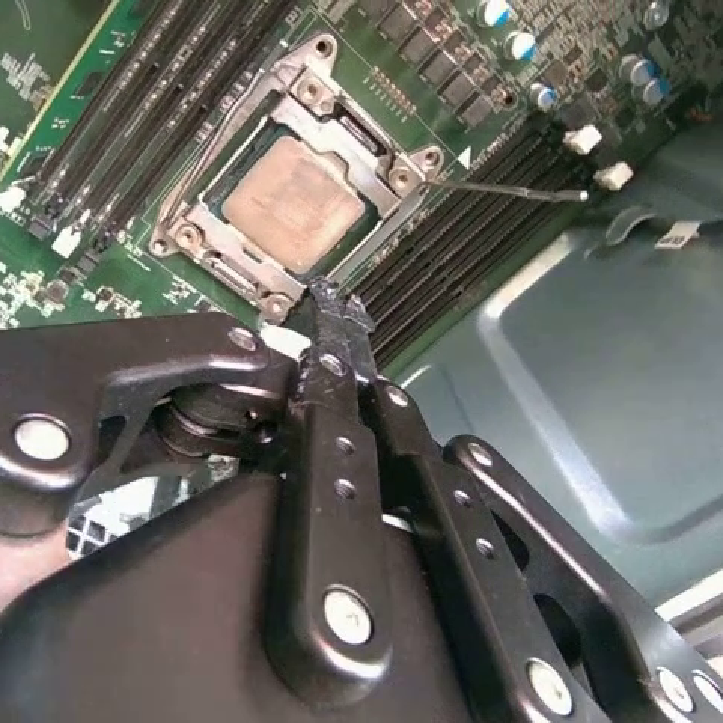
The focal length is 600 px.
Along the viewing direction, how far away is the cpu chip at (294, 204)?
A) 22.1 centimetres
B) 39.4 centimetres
A) 22.1 centimetres

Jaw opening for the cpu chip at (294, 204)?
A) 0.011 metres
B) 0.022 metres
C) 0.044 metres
C) 0.044 metres

